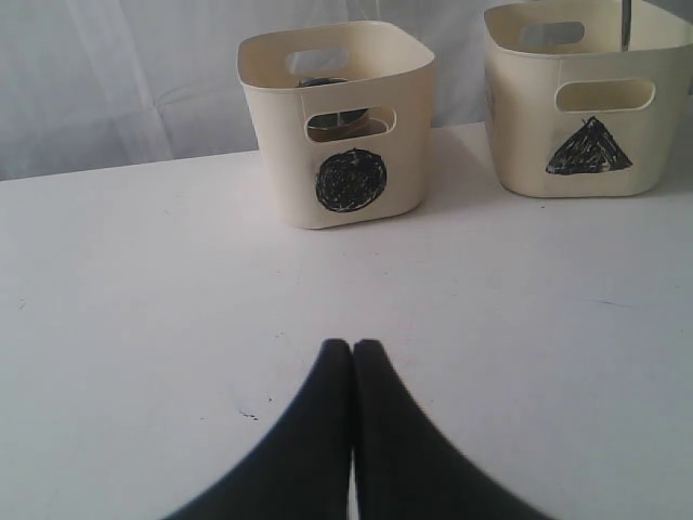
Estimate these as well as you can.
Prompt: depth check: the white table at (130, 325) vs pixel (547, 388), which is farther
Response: The white table at (130, 325)

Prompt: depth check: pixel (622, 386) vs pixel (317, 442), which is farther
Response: Pixel (622, 386)

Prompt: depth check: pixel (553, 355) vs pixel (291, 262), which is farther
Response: Pixel (291, 262)

